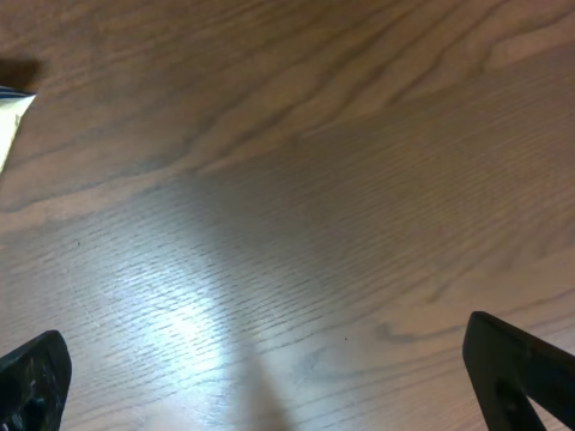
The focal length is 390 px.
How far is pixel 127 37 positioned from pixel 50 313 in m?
0.197

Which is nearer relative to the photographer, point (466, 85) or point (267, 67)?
point (267, 67)

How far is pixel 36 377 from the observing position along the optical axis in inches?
3.06

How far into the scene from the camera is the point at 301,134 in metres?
0.273

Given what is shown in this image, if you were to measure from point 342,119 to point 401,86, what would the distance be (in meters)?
0.049

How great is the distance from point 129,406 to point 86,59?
265 mm

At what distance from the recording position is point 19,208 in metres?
0.239

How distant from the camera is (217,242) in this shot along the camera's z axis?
11.11 inches

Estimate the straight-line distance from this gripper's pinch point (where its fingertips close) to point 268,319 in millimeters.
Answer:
226

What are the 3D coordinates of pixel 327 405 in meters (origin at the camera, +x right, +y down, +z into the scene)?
(0.036, 0.175, 0.361)

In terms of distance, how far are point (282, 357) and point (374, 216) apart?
142mm

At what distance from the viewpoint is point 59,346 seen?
8.8 centimetres

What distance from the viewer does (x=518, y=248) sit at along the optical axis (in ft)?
1.174

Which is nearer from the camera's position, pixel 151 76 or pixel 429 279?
pixel 151 76

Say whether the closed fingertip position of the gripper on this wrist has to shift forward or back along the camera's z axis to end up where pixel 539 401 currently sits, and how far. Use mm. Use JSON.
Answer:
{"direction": "back", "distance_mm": 19}

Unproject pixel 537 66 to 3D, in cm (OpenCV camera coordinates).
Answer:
(18.6, -11.1, 30.4)

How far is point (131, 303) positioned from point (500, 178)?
0.307 meters

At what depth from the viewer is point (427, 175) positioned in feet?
1.016

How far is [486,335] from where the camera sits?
0.091m

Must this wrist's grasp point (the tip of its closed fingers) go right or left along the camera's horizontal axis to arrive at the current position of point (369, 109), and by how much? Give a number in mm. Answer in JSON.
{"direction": "right", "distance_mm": 66}

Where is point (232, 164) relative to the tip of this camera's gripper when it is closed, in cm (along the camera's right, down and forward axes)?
(-3.0, -7.0, 17.2)

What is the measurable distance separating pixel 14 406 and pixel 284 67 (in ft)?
0.766

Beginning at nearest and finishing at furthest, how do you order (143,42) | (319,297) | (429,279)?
(143,42), (319,297), (429,279)

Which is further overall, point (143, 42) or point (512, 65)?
point (512, 65)

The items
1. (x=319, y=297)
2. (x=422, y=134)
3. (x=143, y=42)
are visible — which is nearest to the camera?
(x=143, y=42)

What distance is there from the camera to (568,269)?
382mm

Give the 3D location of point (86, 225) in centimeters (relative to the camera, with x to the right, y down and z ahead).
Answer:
(-13.7, 0.7, 25.3)
